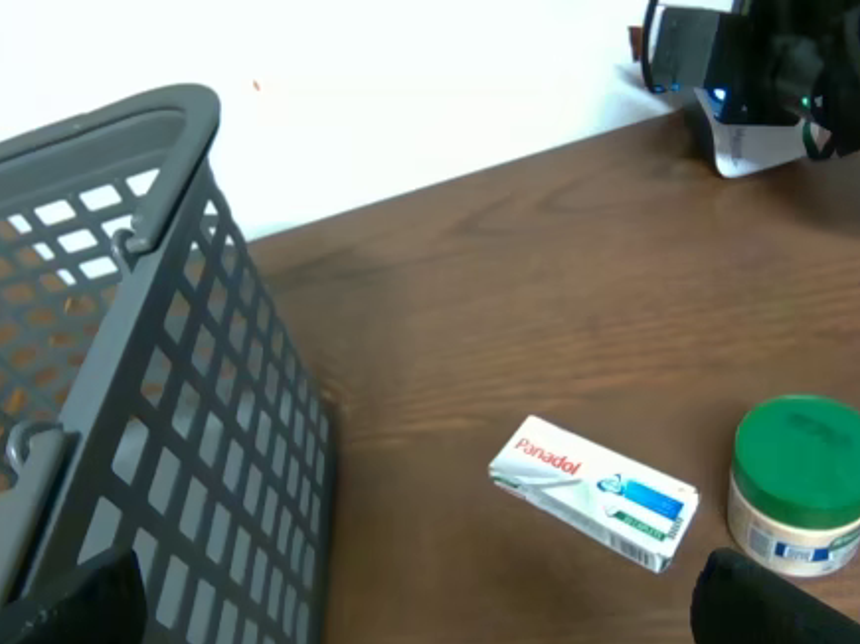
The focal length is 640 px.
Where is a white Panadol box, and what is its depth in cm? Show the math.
Position in the image: (627, 504)
Opposite edges: (506, 445), (683, 534)
Span in the image = sqrt((683 - 506)^2 + (534 - 445)^2) = 198 px
Physical span: about 12.1 cm
Distance = focal length * physical span / span in the image = 640 * 12.1 / 198 = 39.1 cm
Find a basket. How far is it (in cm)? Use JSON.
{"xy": [40, 398], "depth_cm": 48.5}
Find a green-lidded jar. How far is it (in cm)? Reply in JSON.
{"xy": [807, 463], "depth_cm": 30.7}
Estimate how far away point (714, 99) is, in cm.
49.3
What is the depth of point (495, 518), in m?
0.431
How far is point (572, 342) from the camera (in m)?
0.511
